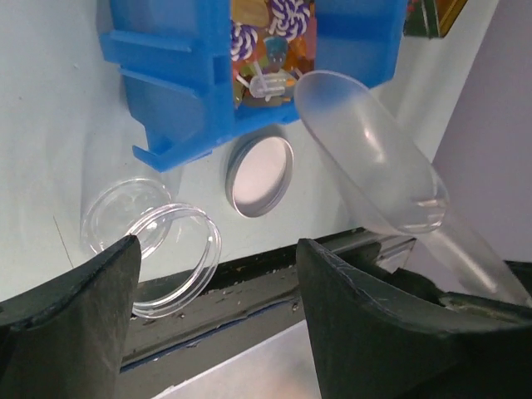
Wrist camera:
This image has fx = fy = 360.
Input: Estimate the left/right move needed to align the gripper with the candies at (270, 37).
Output: Close to 35 millimetres right.
Input: Would a 100 millimetres advance of the TCP along its approach vector fall short of the candies at (270, 37)? Answer yes or no.
Output: yes
